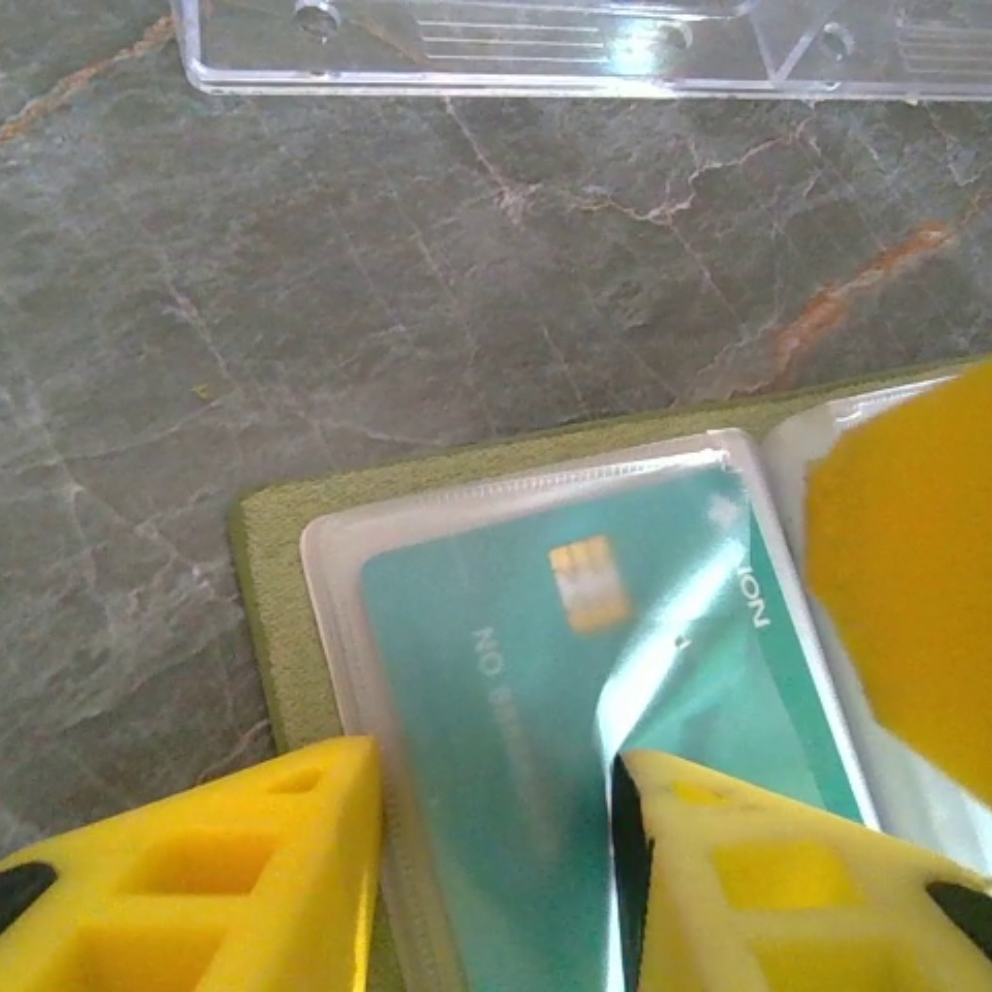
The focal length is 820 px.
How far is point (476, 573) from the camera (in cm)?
10.0
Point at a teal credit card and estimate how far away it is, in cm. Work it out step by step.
Location: (554, 639)
Opposite edges: (409, 801), (804, 665)
Size in pixels = √((804 - 409)² + (801 - 665)²) = 418 px
Physical size ≈ 5.5 cm
Depth = focal length × physical size / size in pixels = 820 × 5.5 / 418 = 10.8 cm
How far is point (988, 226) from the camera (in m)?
0.158
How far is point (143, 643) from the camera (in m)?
0.093
